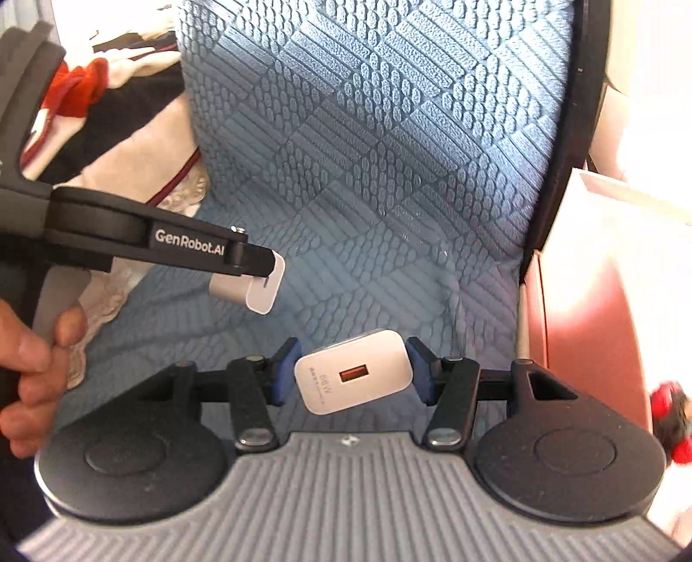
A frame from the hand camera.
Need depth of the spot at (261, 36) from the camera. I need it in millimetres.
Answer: 206 mm
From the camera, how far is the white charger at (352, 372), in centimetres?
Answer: 11.8 cm
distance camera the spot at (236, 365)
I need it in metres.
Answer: 0.088 m
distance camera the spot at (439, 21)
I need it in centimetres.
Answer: 16.2 cm
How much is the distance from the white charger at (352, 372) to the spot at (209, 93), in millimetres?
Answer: 284 mm
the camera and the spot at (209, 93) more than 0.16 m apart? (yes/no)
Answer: yes
